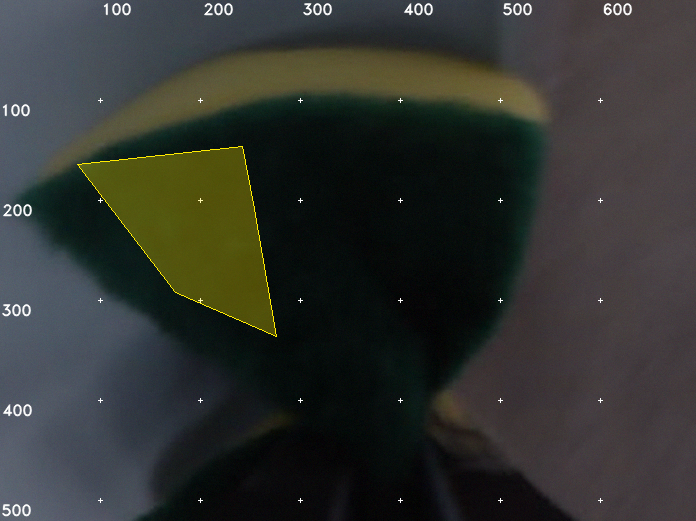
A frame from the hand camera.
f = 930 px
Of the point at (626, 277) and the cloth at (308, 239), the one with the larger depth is the point at (626, 277).
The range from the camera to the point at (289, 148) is 160 millimetres.
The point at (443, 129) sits 177 millimetres from the camera.
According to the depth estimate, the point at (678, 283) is 282 millimetres from the camera.
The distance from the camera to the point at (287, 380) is 119 millimetres.
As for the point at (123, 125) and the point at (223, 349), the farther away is the point at (123, 125).
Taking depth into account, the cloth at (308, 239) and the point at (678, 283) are 180 millimetres apart.
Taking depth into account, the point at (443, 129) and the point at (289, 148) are 34 millimetres apart.
